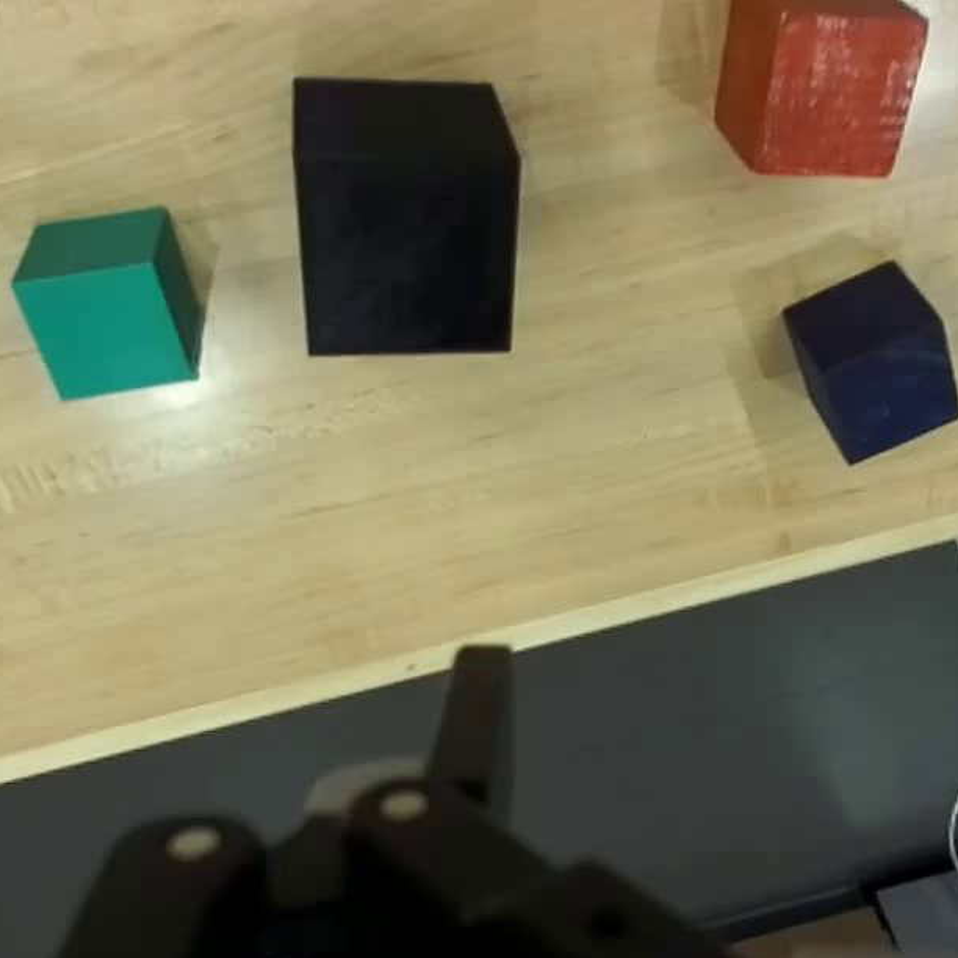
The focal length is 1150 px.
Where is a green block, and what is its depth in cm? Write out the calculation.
Position in the image: (108, 307)
Endpoints: (94, 217), (123, 391)
Span in the image = sqrt((123 - 94)**2 + (391 - 217)**2) = 176 px
Actual span ~ 6.0 cm
Distance = focal length * actual span / span in the image = 1150 * 6.0 / 176 = 39.2 cm
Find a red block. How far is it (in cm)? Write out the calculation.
Position in the image: (822, 86)
Endpoints: (717, 89), (913, 89)
Span in the image = 913 - 717 = 196 px
Actual span ~ 6.6 cm
Distance = focal length * actual span / span in the image = 1150 * 6.6 / 196 = 38.7 cm
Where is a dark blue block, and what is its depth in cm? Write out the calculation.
Position in the image: (875, 362)
Endpoints: (840, 281), (912, 438)
Span in the image = sqrt((912 - 840)**2 + (438 - 281)**2) = 173 px
Actual span ~ 6.9 cm
Distance = focal length * actual span / span in the image = 1150 * 6.9 / 173 = 45.9 cm
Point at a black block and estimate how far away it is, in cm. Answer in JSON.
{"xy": [409, 219], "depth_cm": 34.1}
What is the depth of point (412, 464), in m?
0.484
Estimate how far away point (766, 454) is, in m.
0.520
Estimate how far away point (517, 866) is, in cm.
10.2
